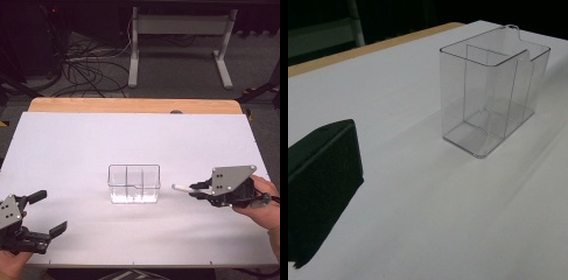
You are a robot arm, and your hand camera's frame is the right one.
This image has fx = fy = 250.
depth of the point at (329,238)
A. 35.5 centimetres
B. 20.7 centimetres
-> B
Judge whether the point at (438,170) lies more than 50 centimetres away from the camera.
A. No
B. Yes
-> A
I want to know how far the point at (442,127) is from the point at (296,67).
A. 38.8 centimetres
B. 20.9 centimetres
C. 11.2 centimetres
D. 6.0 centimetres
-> A
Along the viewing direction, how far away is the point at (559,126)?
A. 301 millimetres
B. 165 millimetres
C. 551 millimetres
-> A
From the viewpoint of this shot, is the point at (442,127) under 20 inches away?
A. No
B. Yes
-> B
